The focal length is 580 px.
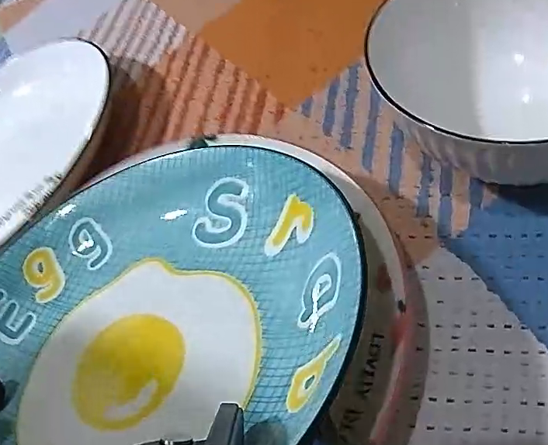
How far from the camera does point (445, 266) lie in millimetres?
229

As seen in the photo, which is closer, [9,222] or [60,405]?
[60,405]

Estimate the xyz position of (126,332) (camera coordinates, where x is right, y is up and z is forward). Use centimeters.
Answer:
(-5.6, -4.1, 21.2)

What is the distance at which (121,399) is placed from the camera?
0.628 ft

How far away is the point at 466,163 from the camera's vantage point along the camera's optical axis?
0.21 metres

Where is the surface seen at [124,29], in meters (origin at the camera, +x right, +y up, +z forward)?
(-0.117, 0.156, 0.431)

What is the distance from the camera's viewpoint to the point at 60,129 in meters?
0.37

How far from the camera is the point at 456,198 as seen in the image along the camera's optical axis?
245 millimetres

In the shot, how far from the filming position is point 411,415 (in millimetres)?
200

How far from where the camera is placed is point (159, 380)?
19.0cm

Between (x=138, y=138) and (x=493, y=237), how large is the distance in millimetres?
216

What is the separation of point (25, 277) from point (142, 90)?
0.18m

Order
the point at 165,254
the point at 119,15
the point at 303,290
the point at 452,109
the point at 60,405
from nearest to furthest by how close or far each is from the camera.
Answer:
1. the point at 303,290
2. the point at 60,405
3. the point at 165,254
4. the point at 452,109
5. the point at 119,15

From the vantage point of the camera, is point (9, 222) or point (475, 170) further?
point (9, 222)

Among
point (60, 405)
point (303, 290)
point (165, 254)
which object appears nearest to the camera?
point (303, 290)

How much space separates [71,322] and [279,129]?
14.7cm

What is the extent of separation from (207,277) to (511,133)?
15.0 centimetres

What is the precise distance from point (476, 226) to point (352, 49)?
0.14m

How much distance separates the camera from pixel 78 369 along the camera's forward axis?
209mm

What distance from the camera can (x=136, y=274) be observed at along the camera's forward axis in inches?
8.94

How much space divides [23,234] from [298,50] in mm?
192

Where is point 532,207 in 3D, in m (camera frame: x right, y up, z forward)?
(0.110, 0.009, 0.229)

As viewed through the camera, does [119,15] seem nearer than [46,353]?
No
